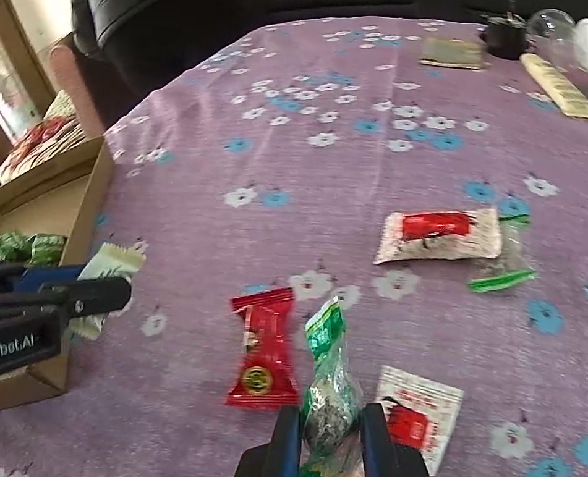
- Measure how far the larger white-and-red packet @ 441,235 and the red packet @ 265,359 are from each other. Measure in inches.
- 4.5 inches
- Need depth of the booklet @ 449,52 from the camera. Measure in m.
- 0.442 metres
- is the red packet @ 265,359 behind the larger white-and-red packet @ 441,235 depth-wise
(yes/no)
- no
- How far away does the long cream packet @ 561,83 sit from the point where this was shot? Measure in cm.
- 32.1 centimetres
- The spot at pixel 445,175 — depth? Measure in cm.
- 26.6 centimetres
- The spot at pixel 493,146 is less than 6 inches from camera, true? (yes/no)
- no
